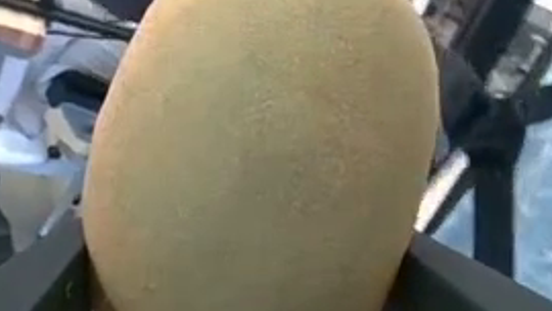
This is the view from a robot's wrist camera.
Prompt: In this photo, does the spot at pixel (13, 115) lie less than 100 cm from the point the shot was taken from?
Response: No

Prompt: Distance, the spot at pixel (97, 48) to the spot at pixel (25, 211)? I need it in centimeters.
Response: About 61.8 cm

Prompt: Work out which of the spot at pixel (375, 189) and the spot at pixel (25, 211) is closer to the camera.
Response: The spot at pixel (375, 189)

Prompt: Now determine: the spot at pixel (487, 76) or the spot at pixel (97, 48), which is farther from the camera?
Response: The spot at pixel (97, 48)

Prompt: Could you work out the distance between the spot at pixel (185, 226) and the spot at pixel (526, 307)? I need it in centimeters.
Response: About 4.1 cm

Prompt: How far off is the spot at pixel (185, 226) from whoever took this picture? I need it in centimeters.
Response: About 8.5 cm

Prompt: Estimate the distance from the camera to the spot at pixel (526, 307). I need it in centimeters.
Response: About 8.0 cm

